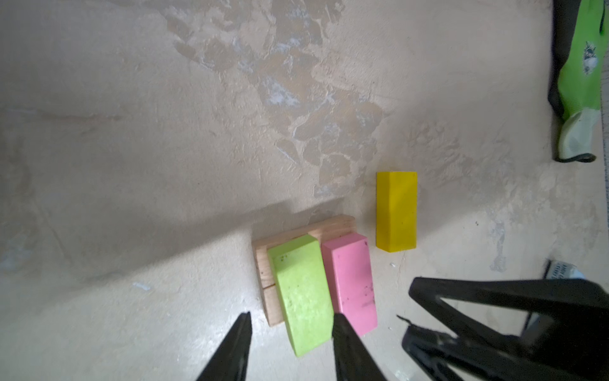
the yellow block width, estimated ... 3.3 cm.
the yellow block distance from lens ... 17.0 cm.
